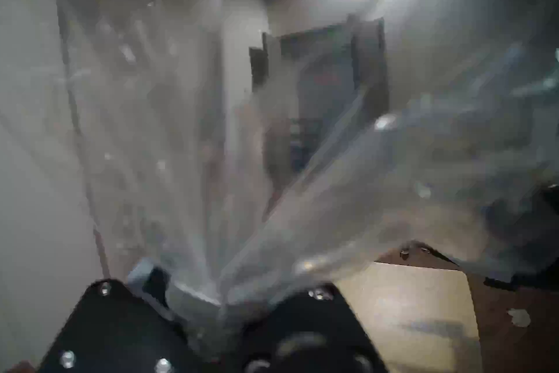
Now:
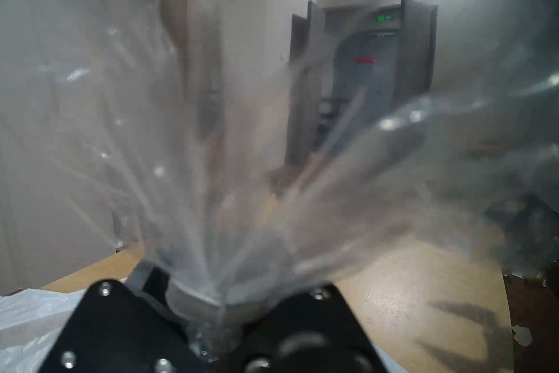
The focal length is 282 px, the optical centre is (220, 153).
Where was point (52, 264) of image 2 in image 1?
[51, 328]
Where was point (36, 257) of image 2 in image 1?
[34, 324]
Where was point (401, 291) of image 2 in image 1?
[373, 317]
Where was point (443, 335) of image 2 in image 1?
[412, 352]
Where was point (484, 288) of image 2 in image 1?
[452, 303]
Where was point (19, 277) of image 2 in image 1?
[21, 346]
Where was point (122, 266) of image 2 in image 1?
hidden
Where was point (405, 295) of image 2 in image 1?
[376, 321]
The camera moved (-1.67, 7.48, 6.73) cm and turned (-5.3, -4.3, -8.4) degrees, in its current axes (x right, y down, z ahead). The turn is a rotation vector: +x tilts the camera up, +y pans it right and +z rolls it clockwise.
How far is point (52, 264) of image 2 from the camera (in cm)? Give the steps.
Same point in image 1: (51, 328)
Lens distortion: too large to triangulate
Depth ≈ 132.4 cm
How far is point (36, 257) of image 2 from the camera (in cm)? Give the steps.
Same point in image 1: (34, 324)
Lens distortion: too large to triangulate
Depth ≈ 125.8 cm
